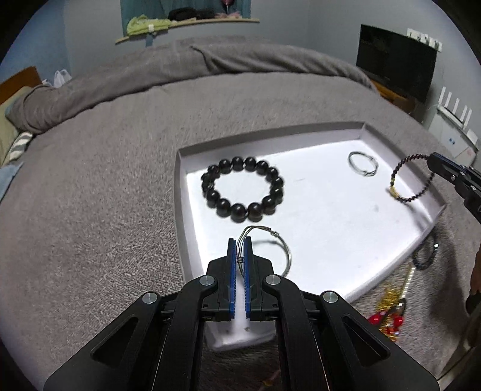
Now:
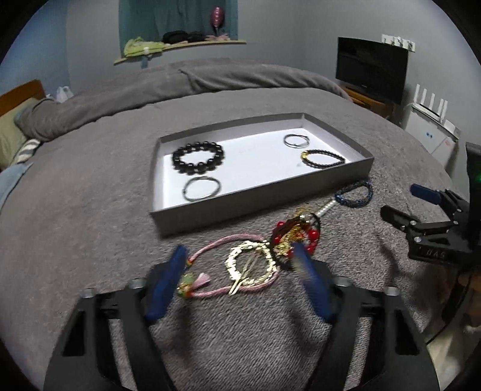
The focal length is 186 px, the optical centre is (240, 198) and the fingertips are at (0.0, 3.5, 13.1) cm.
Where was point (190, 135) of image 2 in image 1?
[222, 146]
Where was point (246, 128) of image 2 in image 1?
[297, 139]
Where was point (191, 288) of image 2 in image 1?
out of view
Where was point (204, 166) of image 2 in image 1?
[259, 209]
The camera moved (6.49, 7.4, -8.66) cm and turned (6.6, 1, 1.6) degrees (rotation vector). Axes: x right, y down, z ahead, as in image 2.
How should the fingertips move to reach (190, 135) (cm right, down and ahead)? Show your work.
In image 1: (222, 146)
Lens distortion: too large to triangulate
Depth ~ 30.1 cm
Right of the camera ~ -8.7 cm
Down from the camera ~ -11.0 cm
From the fingertips = (right, down, depth) - fingertips = (-8.7, -11.0, 30.1) - (0.0, 3.5, 13.1) = (-8.7, -14.5, 17.0) cm
Between the fingers? no
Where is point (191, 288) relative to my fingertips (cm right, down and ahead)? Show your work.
In image 1: out of view, so can't triangulate
Depth ~ 12.8 cm
Right of the camera ~ -3.8 cm
Down from the camera ~ 6.9 cm
From the fingertips = (right, down, depth) - fingertips = (-3.8, 6.9, 12.8) - (0.0, 3.5, 13.1) = (-3.8, 3.4, -0.3) cm
Between the fingers? no
